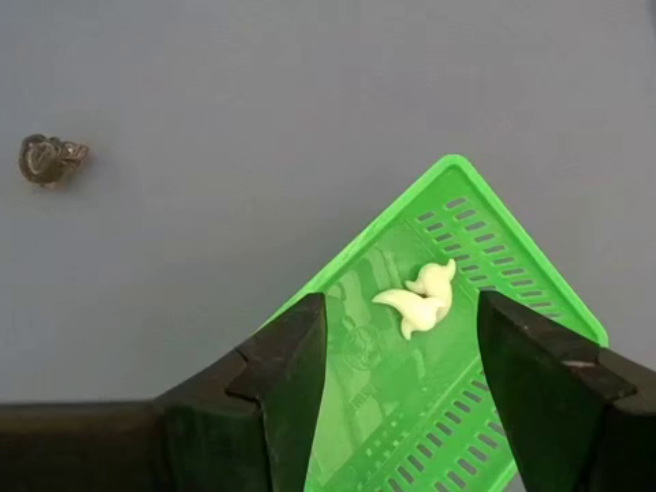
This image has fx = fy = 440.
camera range to the green tray seen at (x=391, y=388)	21.7 centimeters
point (x=351, y=361) range from camera	21.4 centimeters
distant one of point (x=607, y=220), point (x=528, y=286)	point (x=607, y=220)
measured depth of point (x=75, y=241)	19.5 centimeters
depth of point (x=552, y=146)	25.0 centimeters
point (x=559, y=320) depth estimate	19.4 centimeters
